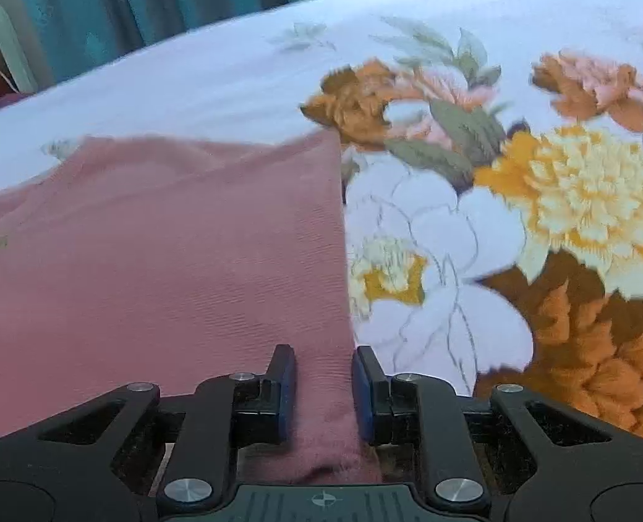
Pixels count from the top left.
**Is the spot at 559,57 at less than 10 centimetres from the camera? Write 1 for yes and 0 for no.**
0

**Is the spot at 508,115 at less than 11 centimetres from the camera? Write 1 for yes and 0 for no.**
0

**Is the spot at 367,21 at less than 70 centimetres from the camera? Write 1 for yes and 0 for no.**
1

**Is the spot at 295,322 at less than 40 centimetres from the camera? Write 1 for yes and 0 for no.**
1

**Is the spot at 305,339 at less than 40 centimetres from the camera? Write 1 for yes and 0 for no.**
1

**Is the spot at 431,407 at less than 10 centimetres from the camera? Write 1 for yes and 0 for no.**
1

